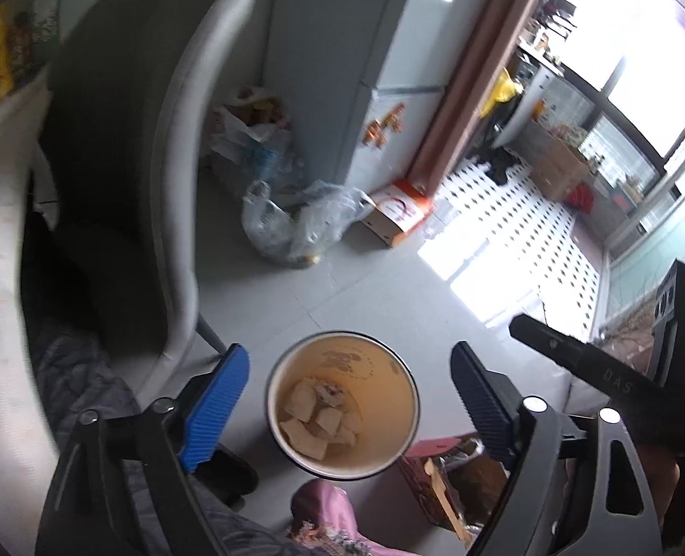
Q1. So how far is the pink cloth near (329, 516) from the spot at pixel (240, 89) (cm)? Tell me briefly.
A1. Somewhere around 125.5 centimetres.

Q2. Camera-wise, the pink cloth near (329, 516) or the open cardboard box near (453, 482), which is closer? Tell me briefly.
A2. The pink cloth is closest.

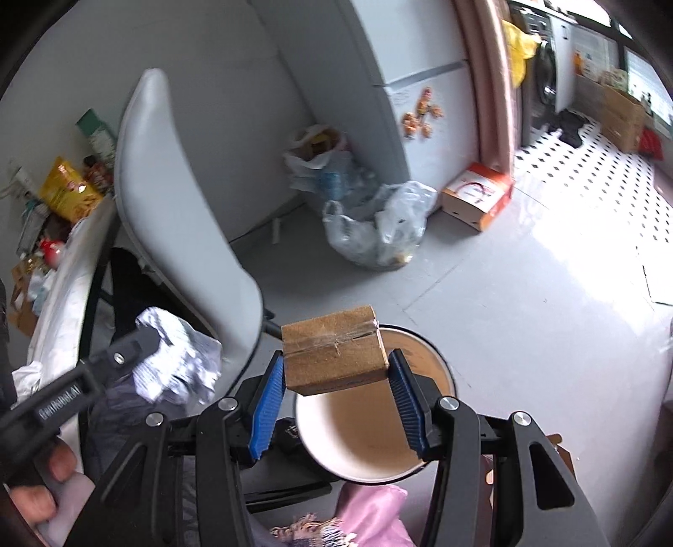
Q3. So how far is the spot at pixel (312, 107) from the bin near (374, 441) (cm)? Tell me briefly.
A3. Somewhere around 121.7 centimetres.

Q4. Camera-wise, the spot at pixel (506, 114) or the bin near (374, 441), which is closer? Tell me briefly.
A4. The bin near (374, 441) is closest.

